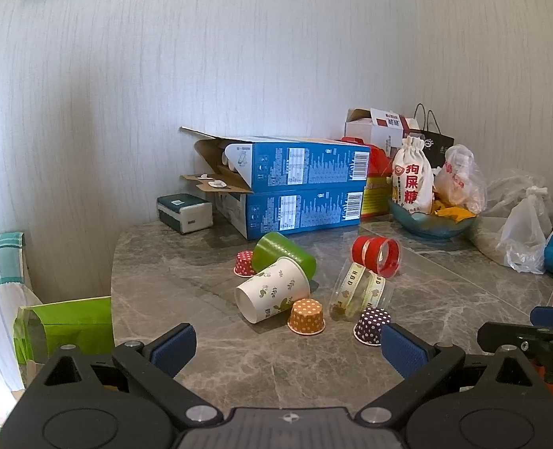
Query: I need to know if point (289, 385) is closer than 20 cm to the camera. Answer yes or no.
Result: no
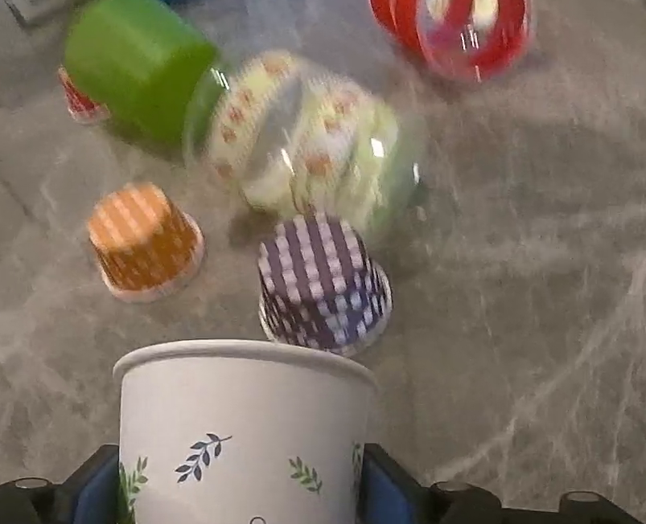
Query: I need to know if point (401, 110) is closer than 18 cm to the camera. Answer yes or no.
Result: no
